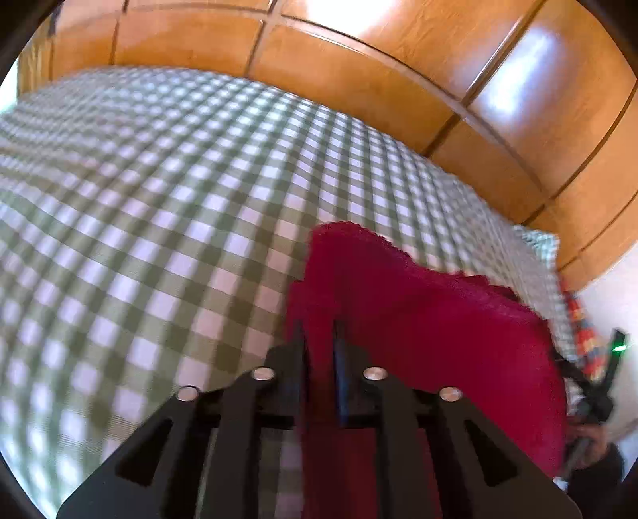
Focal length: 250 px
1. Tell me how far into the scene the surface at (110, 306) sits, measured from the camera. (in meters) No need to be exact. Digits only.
0.09
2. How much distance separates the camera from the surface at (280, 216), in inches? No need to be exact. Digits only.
7
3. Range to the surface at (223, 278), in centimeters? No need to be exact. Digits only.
13
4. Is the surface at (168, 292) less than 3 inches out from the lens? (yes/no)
no
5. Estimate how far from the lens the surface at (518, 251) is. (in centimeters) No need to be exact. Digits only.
41
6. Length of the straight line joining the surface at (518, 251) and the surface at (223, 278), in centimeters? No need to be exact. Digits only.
56
